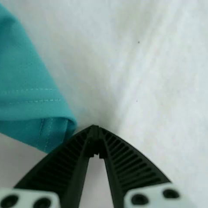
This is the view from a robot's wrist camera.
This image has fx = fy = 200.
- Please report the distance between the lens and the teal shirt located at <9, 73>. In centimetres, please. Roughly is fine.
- 11 cm.
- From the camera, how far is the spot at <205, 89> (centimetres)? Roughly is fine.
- 12 cm.
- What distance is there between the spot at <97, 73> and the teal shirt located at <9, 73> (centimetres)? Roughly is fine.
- 5 cm.
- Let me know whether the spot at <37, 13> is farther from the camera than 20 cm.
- No.
